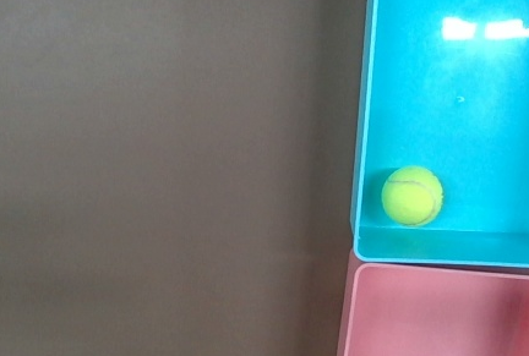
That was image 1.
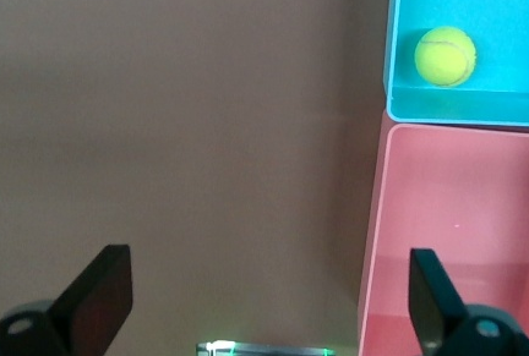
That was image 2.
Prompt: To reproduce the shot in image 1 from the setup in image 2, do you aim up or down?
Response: up

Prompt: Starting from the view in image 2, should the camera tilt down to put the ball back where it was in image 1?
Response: no

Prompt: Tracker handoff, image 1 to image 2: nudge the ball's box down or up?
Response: up

